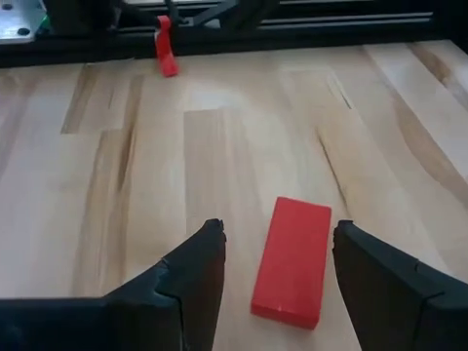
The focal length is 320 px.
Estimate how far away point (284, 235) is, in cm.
16.2
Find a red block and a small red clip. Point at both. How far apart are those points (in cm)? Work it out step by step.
Red block: pixel (286, 302), depth ~ 14.1 cm
Small red clip: pixel (169, 66), depth ~ 27.0 cm
Offset in the image plane ~ 17.4 cm
Depth offset = 27.0 - 14.1 = 12.9 cm
Total distance = sqrt(offset in the image plane**2 + depth offset**2) = sqrt(17.4**2 + 12.9**2) = 21.7 cm
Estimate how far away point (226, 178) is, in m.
0.20
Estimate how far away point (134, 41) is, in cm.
28.0
